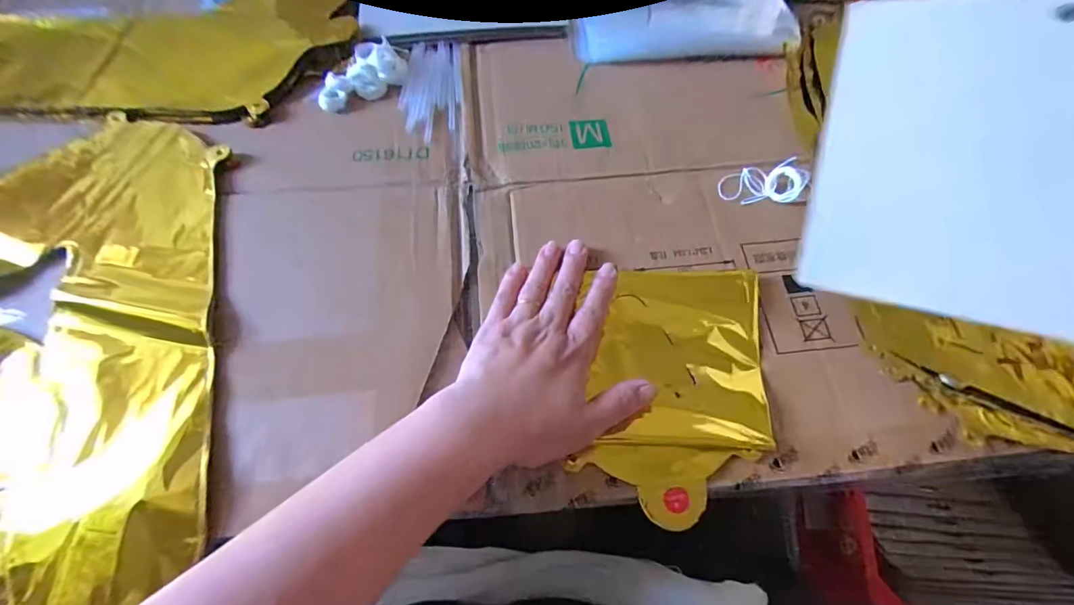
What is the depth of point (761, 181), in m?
0.380
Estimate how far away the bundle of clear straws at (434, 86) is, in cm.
44.4
